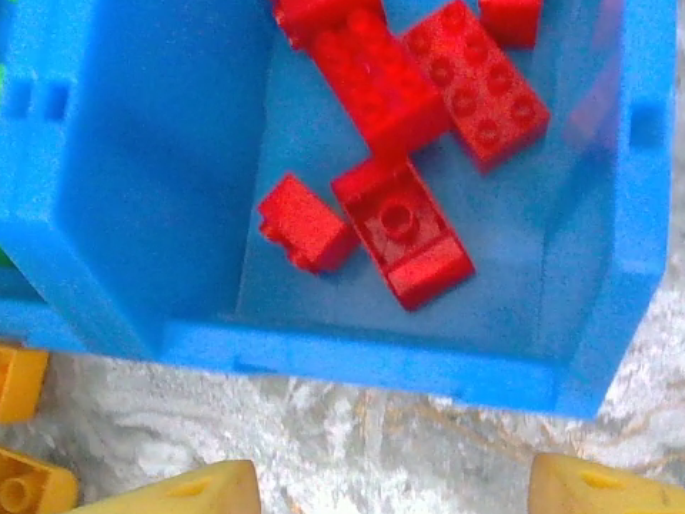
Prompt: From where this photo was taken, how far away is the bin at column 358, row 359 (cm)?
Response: 17.4

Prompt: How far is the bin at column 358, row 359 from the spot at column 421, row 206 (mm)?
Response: 69

